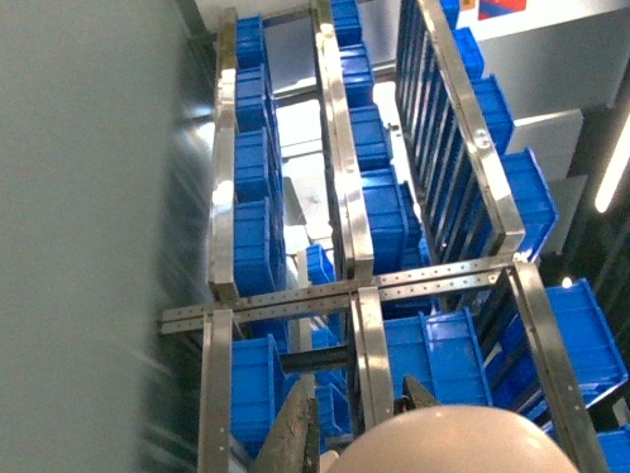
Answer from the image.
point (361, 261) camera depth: 190cm.
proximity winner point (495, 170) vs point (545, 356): Point (545, 356).
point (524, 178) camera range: 200cm.
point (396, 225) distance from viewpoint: 198cm.
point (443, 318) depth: 176cm.
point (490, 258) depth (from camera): 191cm.
